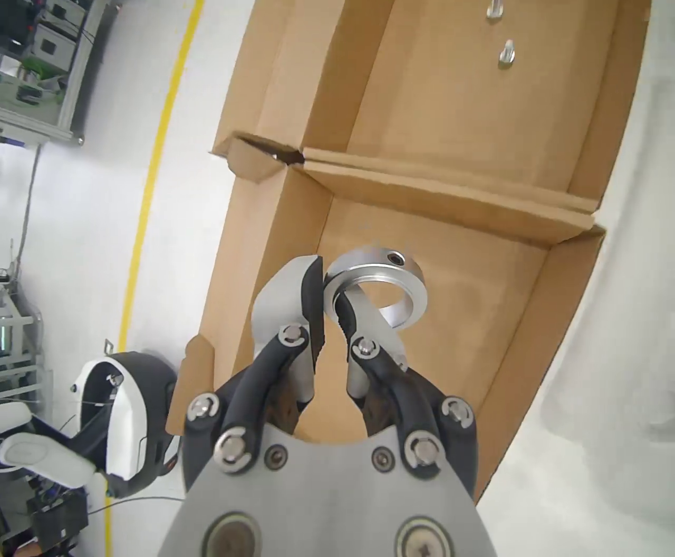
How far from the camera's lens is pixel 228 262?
1.394ft

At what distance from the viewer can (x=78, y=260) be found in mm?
1951

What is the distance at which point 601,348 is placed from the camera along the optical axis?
0.180 m

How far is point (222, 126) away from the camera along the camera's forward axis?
0.388 metres

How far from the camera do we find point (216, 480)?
0.179 feet

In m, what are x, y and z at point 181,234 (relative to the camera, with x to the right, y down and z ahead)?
(-0.851, -0.277, 1.434)

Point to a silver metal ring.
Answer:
[388, 288]

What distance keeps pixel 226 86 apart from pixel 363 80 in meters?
1.424

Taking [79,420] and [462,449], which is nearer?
[462,449]

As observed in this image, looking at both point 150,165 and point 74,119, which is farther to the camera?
point 74,119

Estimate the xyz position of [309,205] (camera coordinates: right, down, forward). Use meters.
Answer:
(-0.020, -0.078, 0.259)

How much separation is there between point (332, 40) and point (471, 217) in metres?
0.191

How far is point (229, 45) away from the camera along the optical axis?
1.258 meters

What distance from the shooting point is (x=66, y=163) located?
6.690 feet

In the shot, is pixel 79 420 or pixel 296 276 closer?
pixel 296 276

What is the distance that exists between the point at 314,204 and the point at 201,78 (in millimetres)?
1671

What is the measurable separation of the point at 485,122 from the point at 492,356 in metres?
0.204

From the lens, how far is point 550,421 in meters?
0.195
